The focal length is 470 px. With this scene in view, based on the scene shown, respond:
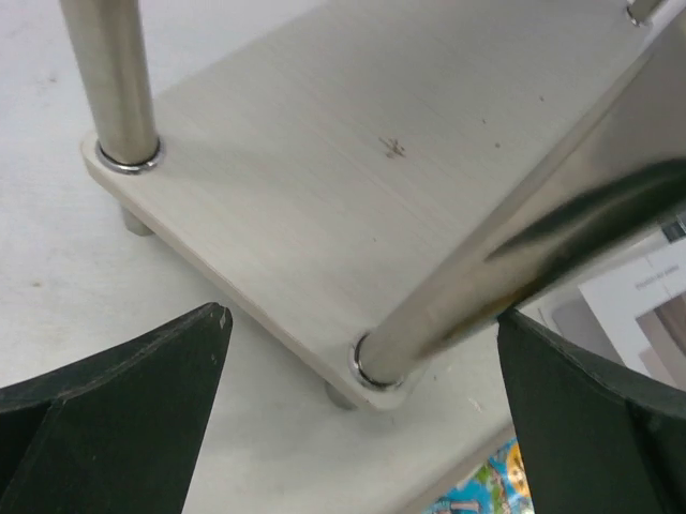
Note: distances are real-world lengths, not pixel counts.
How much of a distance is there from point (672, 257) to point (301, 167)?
11.50 inches

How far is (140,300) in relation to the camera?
26.8cm

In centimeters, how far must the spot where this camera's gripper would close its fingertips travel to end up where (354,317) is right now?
7.9

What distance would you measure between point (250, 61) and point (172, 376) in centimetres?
22.5

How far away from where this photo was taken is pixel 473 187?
0.29m

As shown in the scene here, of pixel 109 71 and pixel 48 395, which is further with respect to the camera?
pixel 109 71

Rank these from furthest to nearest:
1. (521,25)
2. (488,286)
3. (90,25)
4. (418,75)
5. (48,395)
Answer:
(521,25) > (418,75) > (90,25) > (488,286) > (48,395)

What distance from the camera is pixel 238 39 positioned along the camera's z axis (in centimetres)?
37.8

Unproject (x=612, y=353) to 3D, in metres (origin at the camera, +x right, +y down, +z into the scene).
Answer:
(0.176, 0.063, 0.289)

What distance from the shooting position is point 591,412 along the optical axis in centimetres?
7.9

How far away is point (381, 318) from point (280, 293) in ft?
0.17

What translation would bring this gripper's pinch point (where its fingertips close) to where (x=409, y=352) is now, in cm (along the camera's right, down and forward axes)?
(1.9, 1.7, 2.2)

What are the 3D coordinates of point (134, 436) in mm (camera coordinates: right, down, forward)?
(-42, 36, 95)

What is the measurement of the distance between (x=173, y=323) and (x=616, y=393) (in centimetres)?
10.3

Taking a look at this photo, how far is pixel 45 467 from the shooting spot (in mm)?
71

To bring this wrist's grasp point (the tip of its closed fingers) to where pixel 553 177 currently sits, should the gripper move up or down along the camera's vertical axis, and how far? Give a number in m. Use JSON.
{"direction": "up", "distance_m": 0.035}

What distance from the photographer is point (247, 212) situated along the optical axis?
238 mm

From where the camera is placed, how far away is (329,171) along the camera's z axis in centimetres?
26.3

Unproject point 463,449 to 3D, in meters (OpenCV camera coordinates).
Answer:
(0.073, 0.117, 0.275)

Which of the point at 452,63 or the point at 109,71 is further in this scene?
the point at 452,63

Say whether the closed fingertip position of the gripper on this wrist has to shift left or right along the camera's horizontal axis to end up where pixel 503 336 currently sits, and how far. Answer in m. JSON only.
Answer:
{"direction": "right", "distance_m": 0.042}

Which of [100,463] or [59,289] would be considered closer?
[100,463]

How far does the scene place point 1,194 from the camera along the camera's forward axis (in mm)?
276

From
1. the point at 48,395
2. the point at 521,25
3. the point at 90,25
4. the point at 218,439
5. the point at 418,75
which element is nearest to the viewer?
the point at 48,395

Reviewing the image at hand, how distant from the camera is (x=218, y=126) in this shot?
256 mm

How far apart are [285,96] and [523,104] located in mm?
179

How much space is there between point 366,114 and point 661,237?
30.4cm
